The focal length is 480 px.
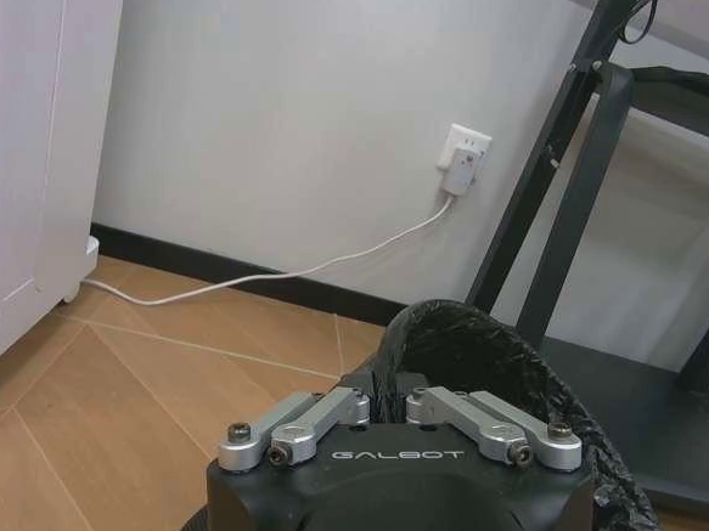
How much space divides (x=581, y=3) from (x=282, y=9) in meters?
0.52

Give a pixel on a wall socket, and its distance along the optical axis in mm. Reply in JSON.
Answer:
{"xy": [467, 136], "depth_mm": 893}

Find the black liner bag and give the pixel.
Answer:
(502, 377)

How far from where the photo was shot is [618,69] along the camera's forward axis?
2.186 feet

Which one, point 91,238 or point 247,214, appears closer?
point 91,238

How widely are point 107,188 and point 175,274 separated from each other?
0.20 m

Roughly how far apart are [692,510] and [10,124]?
92.9 cm

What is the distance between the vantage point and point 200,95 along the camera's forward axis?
837 mm

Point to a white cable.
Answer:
[273,277]

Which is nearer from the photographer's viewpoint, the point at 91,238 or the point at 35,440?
the point at 35,440

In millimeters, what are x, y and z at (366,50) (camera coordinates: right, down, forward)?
(22, -372, 832)

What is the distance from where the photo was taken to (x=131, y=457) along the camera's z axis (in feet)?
1.70

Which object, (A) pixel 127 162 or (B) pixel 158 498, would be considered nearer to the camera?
(B) pixel 158 498

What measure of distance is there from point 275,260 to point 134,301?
0.894 ft

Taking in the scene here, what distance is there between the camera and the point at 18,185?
1.504 feet

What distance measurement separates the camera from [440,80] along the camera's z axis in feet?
2.82

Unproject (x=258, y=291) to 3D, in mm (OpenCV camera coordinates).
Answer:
(-193, 52, 970)

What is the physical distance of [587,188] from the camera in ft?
2.21

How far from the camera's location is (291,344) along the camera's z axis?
0.85 m

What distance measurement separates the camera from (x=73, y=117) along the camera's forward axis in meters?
0.54
